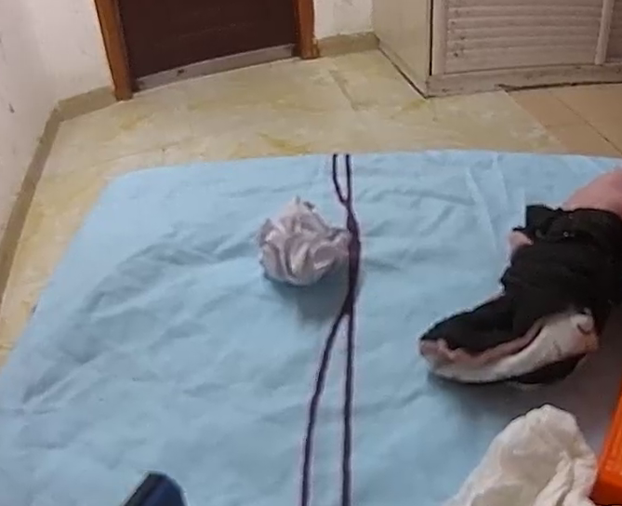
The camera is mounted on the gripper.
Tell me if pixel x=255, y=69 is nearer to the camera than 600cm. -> Yes
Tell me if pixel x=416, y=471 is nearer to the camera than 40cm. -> Yes
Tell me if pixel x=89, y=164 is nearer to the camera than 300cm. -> Yes
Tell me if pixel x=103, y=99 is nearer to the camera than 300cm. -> Yes
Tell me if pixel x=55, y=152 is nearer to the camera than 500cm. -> Yes
